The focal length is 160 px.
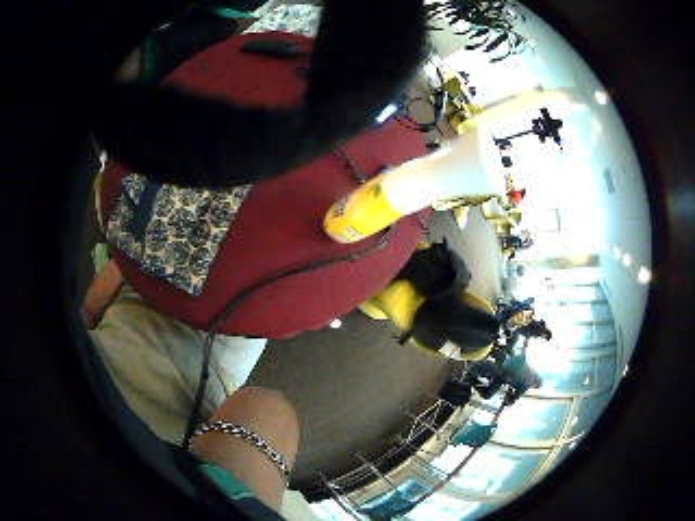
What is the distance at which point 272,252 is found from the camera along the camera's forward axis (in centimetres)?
23.6
